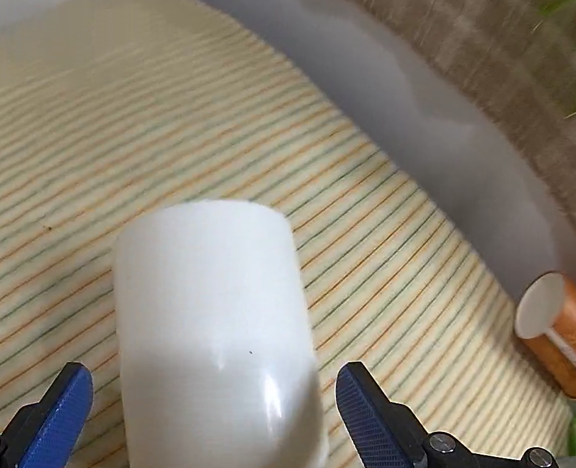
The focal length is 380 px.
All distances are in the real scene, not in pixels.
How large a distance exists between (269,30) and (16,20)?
25.2 cm

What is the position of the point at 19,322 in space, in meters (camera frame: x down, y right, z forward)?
(0.041, -0.124, 0.140)

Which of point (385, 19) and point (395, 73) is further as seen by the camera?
point (395, 73)

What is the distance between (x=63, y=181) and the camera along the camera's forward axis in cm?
17.9

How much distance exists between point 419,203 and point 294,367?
0.18 m

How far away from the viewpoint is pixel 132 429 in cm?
9.8

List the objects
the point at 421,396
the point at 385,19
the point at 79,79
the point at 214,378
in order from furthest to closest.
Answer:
the point at 385,19 > the point at 79,79 > the point at 421,396 > the point at 214,378

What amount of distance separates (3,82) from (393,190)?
282 mm

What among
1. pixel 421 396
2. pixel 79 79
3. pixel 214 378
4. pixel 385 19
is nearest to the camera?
pixel 214 378

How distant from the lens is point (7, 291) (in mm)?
144

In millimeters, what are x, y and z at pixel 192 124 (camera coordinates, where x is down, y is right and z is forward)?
(-68, -57, 221)

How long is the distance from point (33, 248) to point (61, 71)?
5.52 inches

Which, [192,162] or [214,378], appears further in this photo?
[192,162]

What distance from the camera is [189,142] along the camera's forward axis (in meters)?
0.21

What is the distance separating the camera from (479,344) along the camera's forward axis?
21.4 cm

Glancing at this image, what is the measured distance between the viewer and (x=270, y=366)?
0.10 m

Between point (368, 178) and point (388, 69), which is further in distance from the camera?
point (388, 69)

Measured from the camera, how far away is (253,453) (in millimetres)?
92

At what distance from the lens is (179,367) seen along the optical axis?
0.10m

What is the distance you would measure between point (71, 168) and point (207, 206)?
0.385 ft

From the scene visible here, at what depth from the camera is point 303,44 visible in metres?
0.30

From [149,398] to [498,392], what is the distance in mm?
217

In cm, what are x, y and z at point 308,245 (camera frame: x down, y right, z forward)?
(0.6, 1.1, 20.6)
